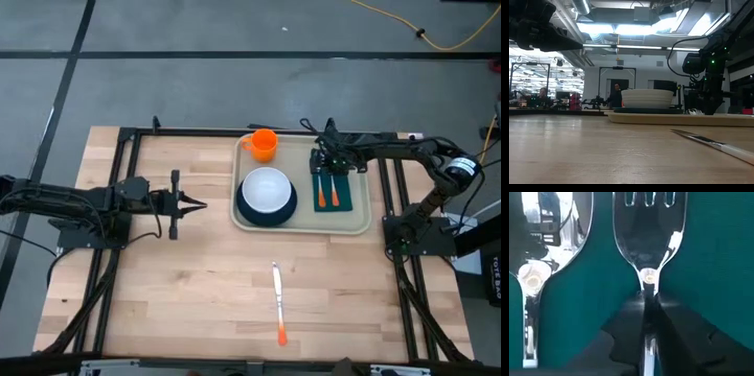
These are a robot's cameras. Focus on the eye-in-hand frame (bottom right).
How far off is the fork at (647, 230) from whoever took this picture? Around 10.3cm.
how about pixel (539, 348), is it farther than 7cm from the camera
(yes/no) Yes.
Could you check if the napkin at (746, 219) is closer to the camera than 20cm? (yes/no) Yes.
